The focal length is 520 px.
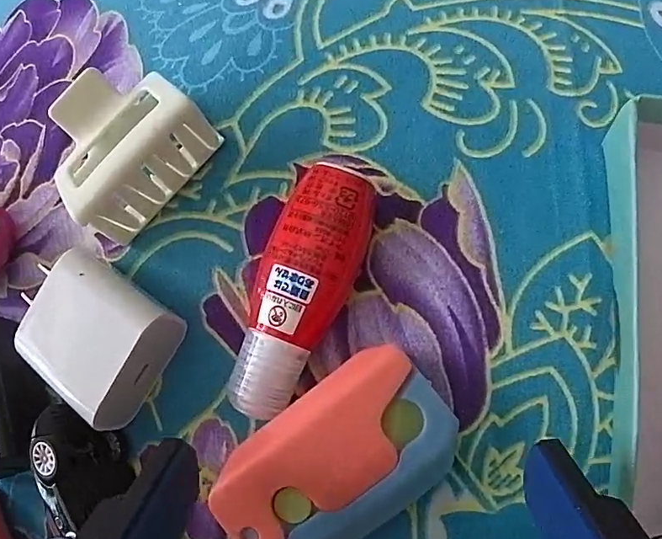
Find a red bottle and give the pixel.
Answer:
(309, 271)

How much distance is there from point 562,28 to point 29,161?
21.6 centimetres

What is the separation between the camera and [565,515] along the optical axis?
85 millimetres

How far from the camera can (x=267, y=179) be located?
6.61 inches

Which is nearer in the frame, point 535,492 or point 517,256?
point 535,492

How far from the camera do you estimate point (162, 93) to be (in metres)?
0.148

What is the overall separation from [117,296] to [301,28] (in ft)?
0.373

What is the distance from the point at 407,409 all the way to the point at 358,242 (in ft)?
0.159

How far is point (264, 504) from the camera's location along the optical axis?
125 millimetres

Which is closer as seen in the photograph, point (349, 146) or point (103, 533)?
point (103, 533)

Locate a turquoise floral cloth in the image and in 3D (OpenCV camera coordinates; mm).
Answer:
(427, 10), at (34, -95, 170)

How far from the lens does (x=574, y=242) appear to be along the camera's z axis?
14.8 cm

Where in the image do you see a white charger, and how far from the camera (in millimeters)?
(99,351), 136 millimeters

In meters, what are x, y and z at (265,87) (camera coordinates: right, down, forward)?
(-0.023, -0.064, 0.173)

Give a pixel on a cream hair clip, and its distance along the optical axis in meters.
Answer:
[133, 162], 0.143 meters

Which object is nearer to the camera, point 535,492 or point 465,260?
point 535,492

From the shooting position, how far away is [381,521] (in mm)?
127

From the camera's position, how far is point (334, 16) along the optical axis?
6.87 inches

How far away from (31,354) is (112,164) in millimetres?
63

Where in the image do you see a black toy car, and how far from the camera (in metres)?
(66, 461), 0.125 metres

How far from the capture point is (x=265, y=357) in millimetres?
138

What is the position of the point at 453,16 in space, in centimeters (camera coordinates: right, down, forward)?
(4.3, -9.3, 16.8)
